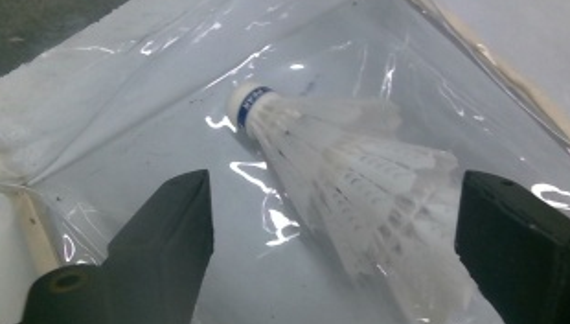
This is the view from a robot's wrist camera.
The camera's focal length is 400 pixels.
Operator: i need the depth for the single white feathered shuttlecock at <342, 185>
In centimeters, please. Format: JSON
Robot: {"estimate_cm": 15}
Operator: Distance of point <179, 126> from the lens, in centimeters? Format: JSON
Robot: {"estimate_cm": 22}
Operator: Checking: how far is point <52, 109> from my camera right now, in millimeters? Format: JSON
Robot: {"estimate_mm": 229}
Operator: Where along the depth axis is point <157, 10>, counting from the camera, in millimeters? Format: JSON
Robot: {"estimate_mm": 248}
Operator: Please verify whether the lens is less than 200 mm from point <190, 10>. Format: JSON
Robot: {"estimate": false}
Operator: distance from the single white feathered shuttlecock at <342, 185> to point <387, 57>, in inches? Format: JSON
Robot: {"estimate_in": 4}
